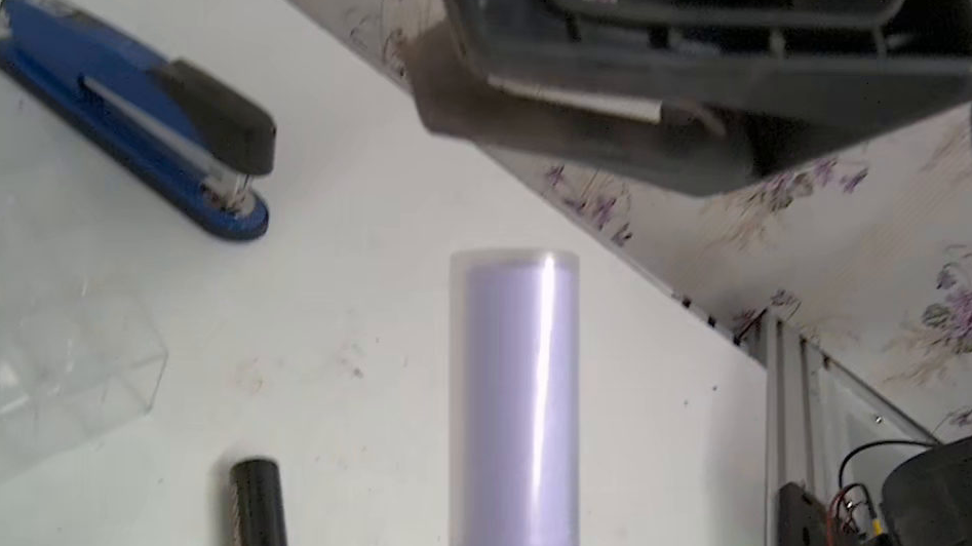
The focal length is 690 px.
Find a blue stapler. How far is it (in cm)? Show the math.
Location: (152, 108)
Edges: (106, 150), (177, 59)
Span in pixels = √((177 - 106)² + (150 - 59)²) = 115 px
True span ≈ 5.9 cm
Depth = focal length × true span / span in pixels = 690 × 5.9 / 115 = 35.4 cm
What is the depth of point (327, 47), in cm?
53.4
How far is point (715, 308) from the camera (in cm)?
69.7
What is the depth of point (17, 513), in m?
0.24
